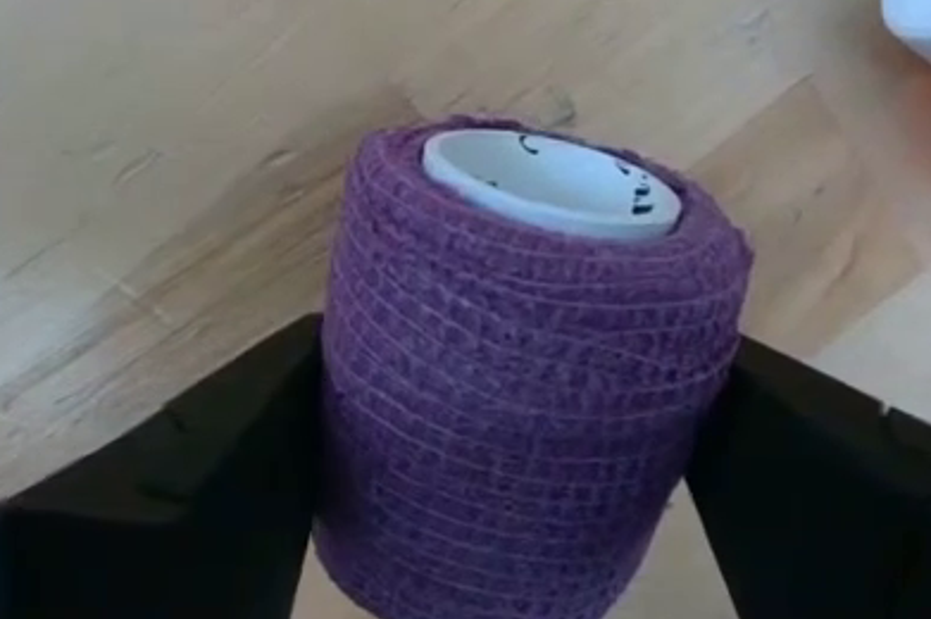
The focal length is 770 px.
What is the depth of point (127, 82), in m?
0.107
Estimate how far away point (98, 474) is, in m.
0.062
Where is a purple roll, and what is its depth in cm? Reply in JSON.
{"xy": [529, 344], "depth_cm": 7.4}
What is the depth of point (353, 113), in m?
0.113
